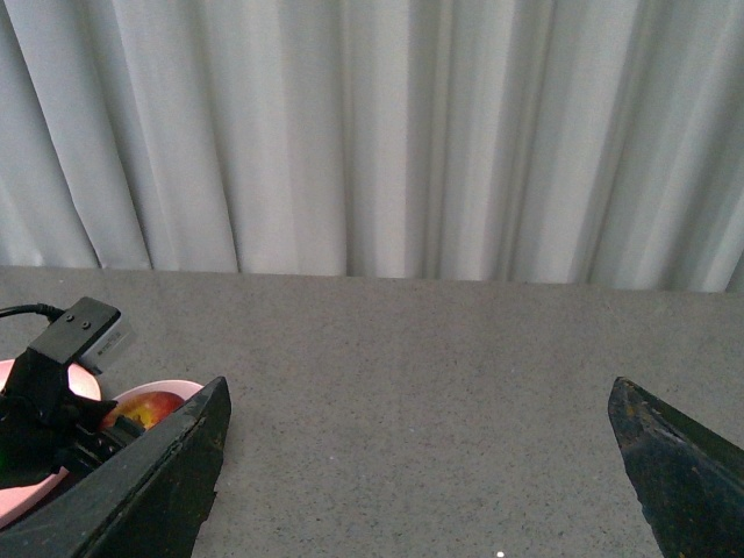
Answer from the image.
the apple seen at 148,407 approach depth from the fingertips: 23.4 centimetres
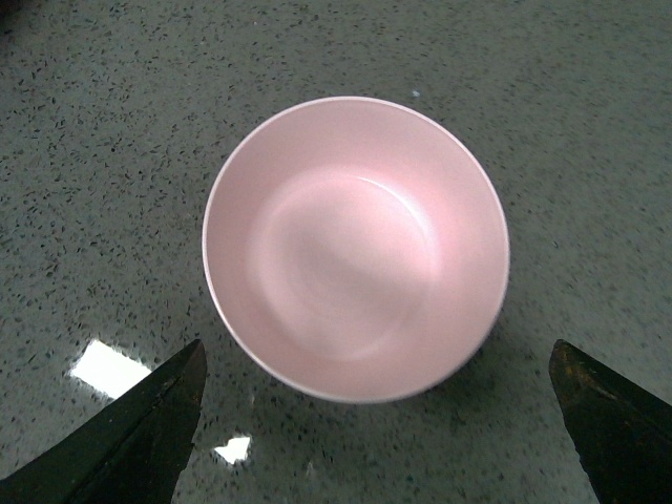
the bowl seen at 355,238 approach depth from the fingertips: 10.8 centimetres
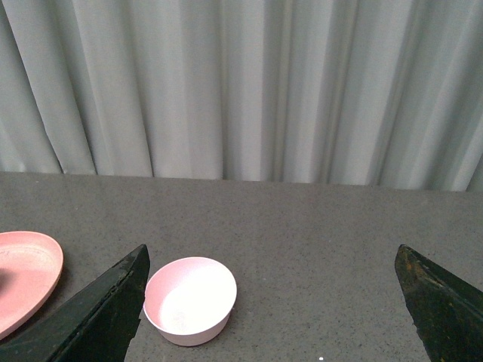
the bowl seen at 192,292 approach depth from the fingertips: 23.1 centimetres
